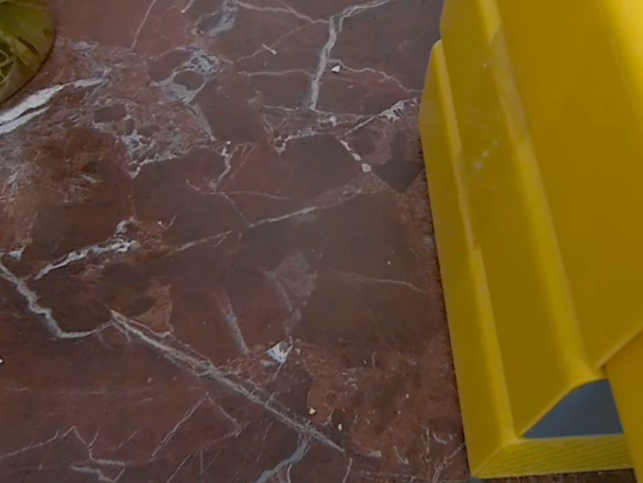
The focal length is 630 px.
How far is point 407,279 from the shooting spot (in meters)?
0.362

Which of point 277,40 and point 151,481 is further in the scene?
point 277,40

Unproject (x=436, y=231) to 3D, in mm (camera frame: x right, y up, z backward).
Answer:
(65, 7, -356)

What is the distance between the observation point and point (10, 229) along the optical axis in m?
0.370

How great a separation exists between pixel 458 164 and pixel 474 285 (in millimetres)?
56

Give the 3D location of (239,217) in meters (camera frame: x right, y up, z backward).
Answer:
(-0.047, 0.015, -0.377)

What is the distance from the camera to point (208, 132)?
404 mm

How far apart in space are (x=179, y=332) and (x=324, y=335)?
77 mm

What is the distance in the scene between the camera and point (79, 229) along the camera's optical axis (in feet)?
1.217

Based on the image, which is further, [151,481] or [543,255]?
[151,481]

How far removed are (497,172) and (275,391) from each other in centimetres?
16.1

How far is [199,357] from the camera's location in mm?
340

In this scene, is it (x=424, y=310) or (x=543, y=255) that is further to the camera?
(x=424, y=310)

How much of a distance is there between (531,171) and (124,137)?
27.5 cm

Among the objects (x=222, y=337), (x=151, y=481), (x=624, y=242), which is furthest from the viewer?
(x=222, y=337)

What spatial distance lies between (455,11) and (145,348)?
0.729ft

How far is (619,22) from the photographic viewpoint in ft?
0.487

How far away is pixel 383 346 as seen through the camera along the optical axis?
345mm

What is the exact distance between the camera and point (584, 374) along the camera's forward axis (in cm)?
18.0

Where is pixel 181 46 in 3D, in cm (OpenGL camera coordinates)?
(-9.7, 12.8, -43.5)

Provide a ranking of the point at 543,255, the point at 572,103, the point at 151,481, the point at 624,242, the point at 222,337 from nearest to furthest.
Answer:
the point at 624,242 < the point at 572,103 < the point at 543,255 < the point at 151,481 < the point at 222,337

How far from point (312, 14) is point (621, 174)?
0.341 metres

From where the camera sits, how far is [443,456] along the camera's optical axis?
32.1 cm
